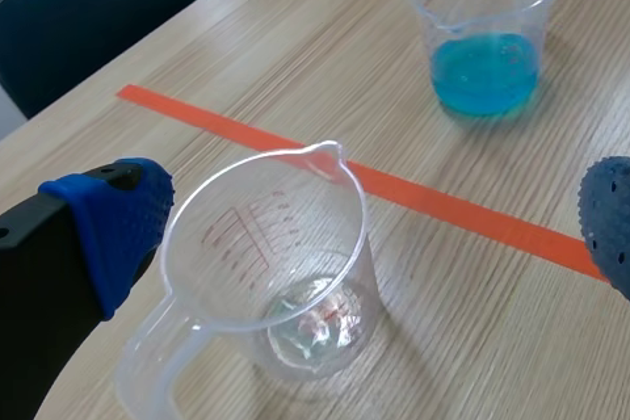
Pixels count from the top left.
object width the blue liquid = 0.070 m
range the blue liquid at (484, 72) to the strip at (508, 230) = 0.103 m
